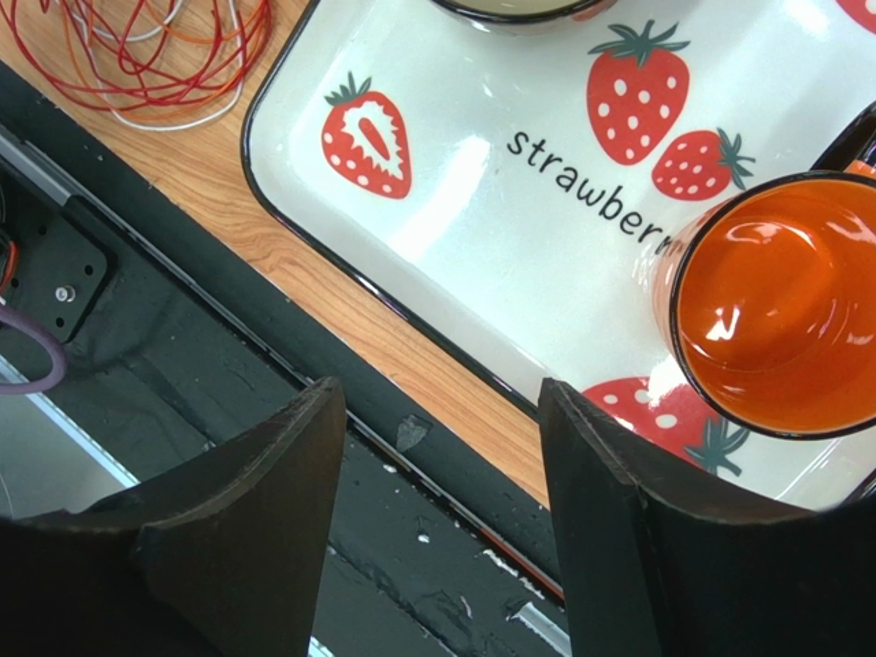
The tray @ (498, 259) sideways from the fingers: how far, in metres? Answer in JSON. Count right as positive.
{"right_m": 0.030}

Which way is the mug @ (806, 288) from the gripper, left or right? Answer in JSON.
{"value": "right"}

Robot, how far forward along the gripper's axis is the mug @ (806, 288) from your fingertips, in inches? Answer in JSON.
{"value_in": 3.9}

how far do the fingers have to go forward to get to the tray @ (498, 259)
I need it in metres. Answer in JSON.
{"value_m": 0.137}

